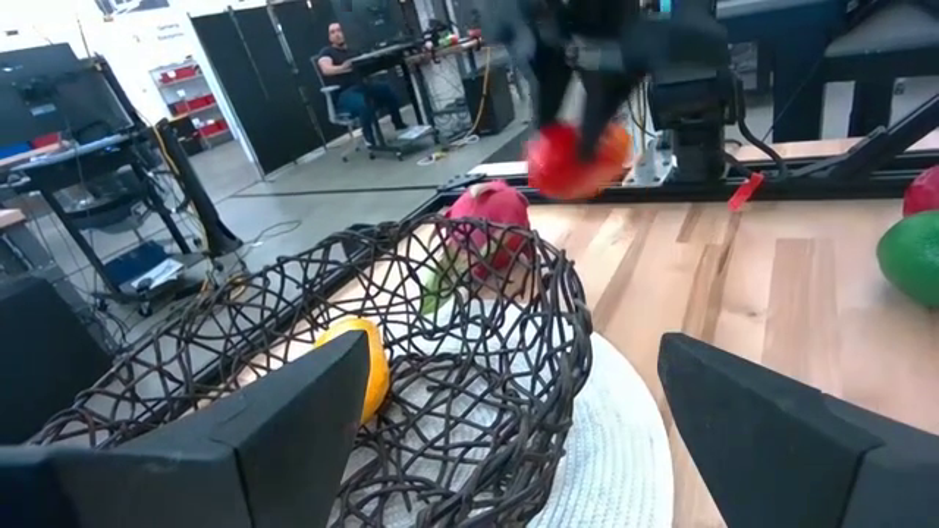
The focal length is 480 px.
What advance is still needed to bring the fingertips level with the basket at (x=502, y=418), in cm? About 18.5cm.
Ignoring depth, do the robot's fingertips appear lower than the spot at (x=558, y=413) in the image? No.
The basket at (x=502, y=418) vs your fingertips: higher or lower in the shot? Lower.
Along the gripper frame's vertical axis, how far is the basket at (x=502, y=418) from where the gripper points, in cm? 16.1cm down.
